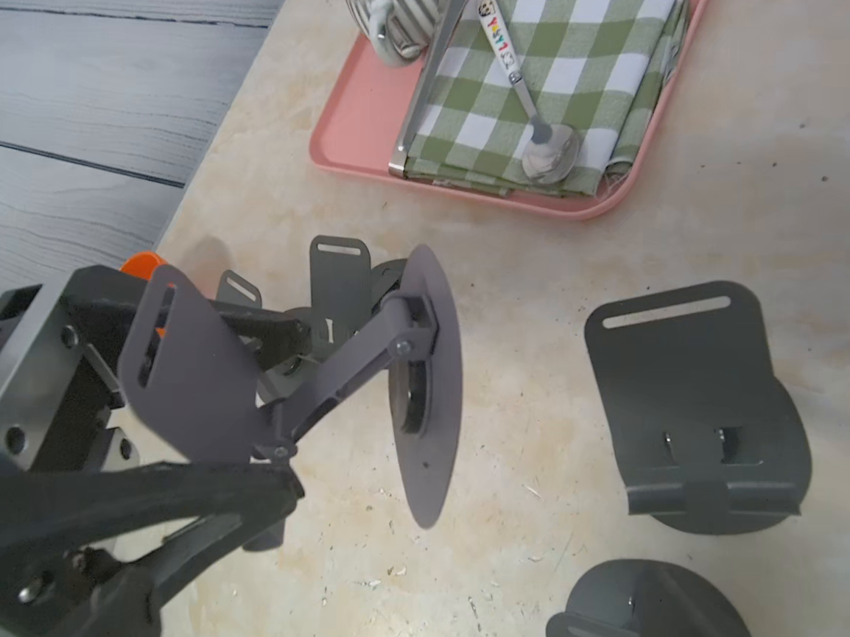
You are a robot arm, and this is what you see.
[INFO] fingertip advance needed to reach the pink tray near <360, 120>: 42.6 centimeters
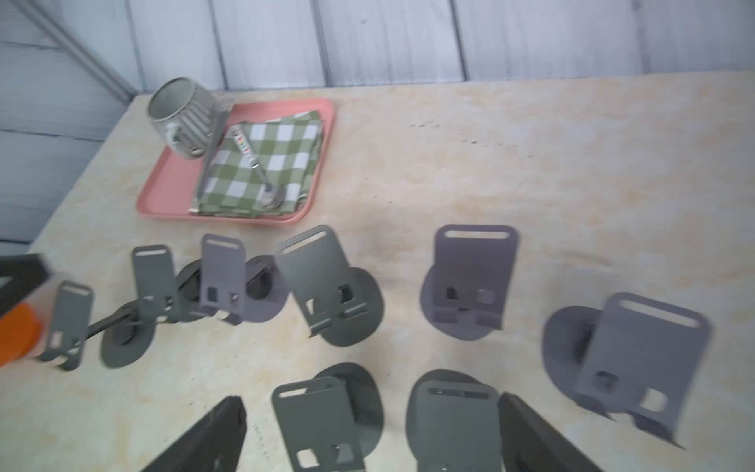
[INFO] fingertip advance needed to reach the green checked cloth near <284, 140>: 36.9 centimeters
